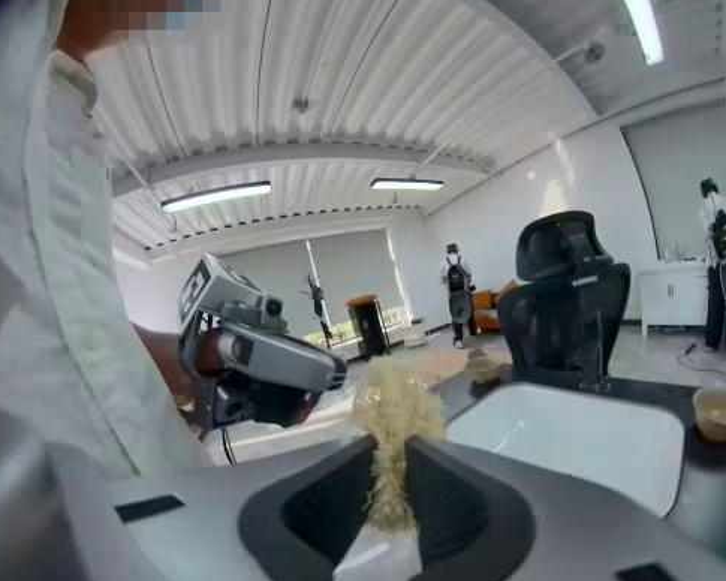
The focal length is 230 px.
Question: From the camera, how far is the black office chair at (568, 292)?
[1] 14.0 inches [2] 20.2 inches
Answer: [2] 20.2 inches

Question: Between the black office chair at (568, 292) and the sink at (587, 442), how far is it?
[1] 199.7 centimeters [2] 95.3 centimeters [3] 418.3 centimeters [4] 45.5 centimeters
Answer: [4] 45.5 centimeters

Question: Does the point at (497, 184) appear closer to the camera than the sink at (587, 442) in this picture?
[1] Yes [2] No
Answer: [2] No

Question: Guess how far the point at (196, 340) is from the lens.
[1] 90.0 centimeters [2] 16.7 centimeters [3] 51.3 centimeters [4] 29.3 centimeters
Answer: [2] 16.7 centimeters

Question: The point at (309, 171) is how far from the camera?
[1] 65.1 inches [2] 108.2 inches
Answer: [2] 108.2 inches

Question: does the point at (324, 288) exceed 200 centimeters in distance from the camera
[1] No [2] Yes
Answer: [2] Yes

